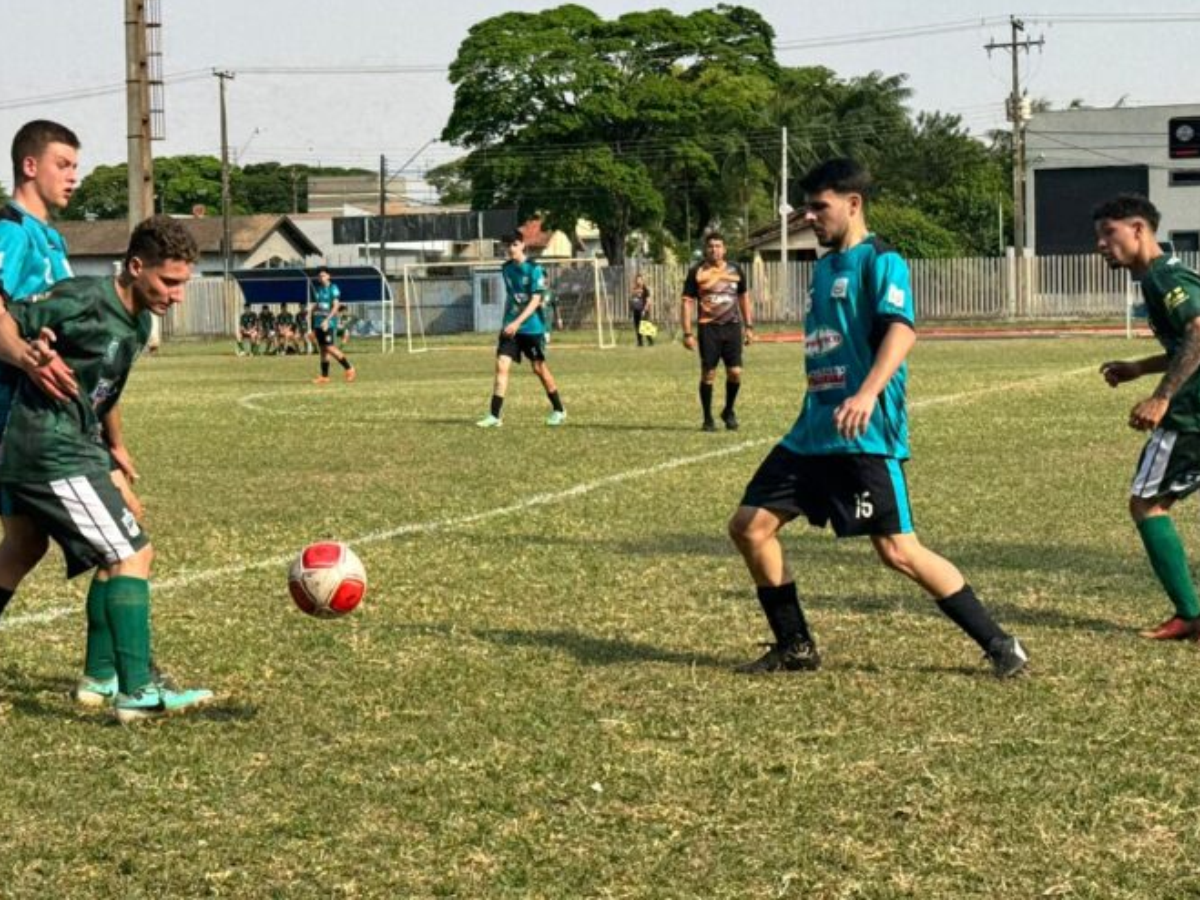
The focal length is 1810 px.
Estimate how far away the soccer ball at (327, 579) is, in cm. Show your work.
Opposite edges: (287, 579), (367, 579)
Real size: about 30.2 cm
Size in the image = 367 - 287 = 80 px
Depth = focal length * real size / size in the image = 1810 * 30.2 / 80 = 683.3 cm
